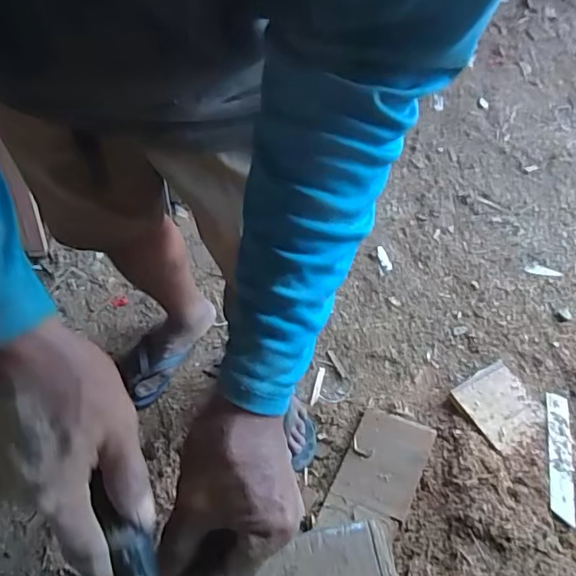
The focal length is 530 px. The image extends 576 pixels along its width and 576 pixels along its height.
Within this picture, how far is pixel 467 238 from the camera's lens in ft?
4.262

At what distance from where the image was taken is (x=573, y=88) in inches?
60.45

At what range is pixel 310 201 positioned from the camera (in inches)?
12.63

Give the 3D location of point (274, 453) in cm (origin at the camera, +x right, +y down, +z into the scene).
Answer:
(-0.8, 10.5, 32.7)

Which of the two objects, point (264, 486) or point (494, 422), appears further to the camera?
point (494, 422)

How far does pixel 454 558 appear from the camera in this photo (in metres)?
0.858

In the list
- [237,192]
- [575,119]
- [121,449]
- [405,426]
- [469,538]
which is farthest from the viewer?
[575,119]

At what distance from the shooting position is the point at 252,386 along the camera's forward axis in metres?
0.316

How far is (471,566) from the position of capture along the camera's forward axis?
84.2cm

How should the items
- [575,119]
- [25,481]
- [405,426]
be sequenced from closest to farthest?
1. [25,481]
2. [405,426]
3. [575,119]

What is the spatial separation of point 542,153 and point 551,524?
928 mm

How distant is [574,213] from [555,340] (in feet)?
1.209

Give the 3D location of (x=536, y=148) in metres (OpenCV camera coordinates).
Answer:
(0.636, -0.351, 1.424)

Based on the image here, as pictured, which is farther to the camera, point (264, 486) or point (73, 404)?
point (264, 486)

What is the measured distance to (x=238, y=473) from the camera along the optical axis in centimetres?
30.8

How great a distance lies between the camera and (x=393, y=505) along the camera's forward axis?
932 millimetres

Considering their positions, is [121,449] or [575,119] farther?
[575,119]

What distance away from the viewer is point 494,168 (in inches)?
54.71

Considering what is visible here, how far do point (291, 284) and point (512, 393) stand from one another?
90.9 centimetres

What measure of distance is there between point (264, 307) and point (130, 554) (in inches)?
6.43

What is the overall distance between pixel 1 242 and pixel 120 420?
4.32 inches

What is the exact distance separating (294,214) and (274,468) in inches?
6.12

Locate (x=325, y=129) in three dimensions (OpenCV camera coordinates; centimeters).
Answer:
(2.1, -9.0, 31.8)
